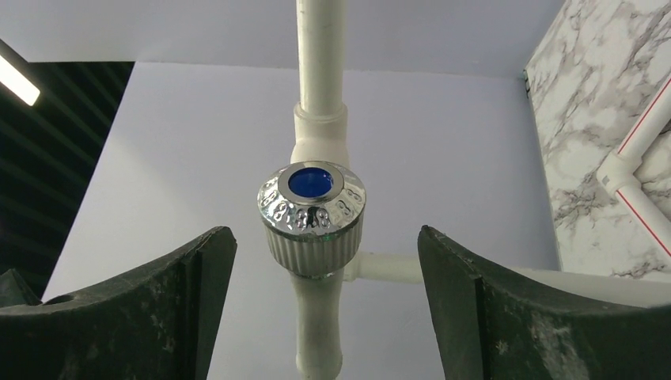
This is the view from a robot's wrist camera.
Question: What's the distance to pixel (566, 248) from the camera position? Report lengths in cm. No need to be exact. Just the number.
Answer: 55

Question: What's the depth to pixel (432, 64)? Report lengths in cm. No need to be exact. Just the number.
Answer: 79

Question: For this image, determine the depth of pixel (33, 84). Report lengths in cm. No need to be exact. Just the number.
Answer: 173

